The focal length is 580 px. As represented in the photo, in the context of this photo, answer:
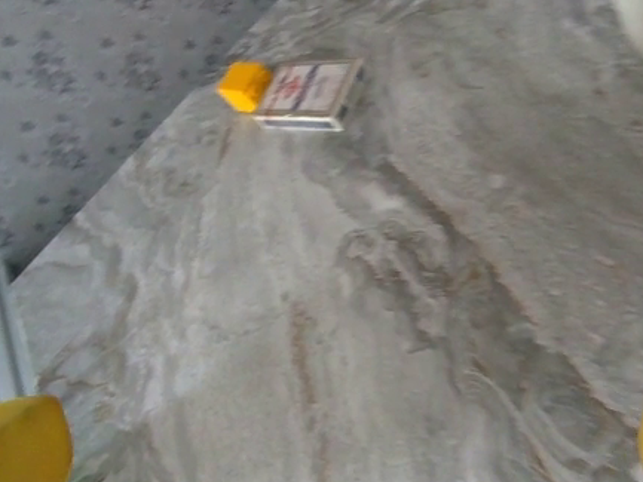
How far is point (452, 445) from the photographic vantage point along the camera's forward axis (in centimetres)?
29.6

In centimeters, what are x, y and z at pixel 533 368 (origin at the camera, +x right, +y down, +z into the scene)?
(10.6, 6.4, 29.0)

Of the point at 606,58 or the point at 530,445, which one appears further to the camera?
the point at 606,58

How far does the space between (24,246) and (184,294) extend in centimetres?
29.3

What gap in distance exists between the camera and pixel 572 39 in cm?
36.6

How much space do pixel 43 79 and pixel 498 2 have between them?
1.415ft

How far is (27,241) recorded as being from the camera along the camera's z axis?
648 mm

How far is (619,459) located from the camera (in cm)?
25.3

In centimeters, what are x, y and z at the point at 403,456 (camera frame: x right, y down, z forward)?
(4.3, 11.2, 30.7)

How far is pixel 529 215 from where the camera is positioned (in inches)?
12.92

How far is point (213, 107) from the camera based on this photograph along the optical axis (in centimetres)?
56.3

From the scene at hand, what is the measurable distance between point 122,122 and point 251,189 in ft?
0.790

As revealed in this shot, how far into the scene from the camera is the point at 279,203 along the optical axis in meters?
0.448

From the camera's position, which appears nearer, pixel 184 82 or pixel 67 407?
pixel 67 407

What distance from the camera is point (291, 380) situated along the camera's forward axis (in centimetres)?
36.7

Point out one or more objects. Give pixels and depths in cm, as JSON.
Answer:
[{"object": "carton", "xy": [303, 91], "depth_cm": 46.5}, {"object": "table", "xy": [467, 335], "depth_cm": 31.7}]

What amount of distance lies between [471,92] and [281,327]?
206 mm

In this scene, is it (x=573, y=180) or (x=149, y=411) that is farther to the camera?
(x=149, y=411)
